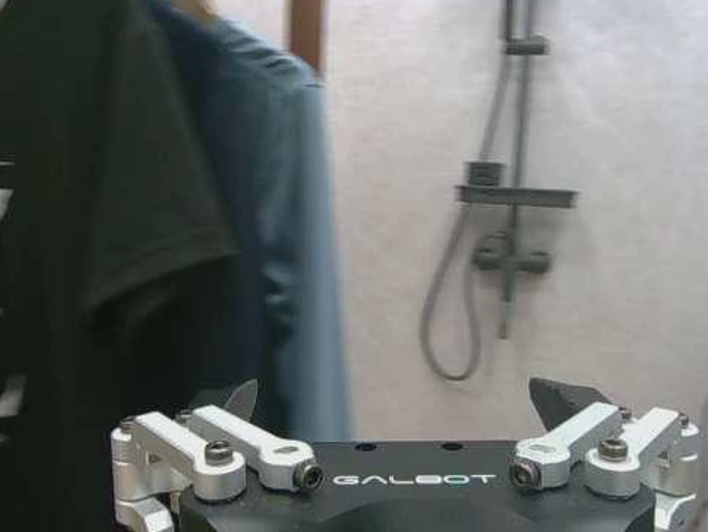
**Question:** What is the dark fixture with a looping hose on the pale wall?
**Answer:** It is a wall-mounted shower set.

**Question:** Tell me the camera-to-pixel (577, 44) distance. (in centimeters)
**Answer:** Looks like 142.8cm.

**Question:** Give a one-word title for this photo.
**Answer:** Bathroom

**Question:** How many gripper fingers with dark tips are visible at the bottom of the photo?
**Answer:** Two

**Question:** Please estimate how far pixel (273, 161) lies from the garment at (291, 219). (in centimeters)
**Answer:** 5.1cm or so.

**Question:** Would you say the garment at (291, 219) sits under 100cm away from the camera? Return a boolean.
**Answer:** True

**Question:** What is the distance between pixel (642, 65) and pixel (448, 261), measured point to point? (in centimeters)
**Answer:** Around 66.8cm, point to point.

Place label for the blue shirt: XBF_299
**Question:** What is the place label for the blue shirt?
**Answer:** The place label for the blue shirt is XBF_299.

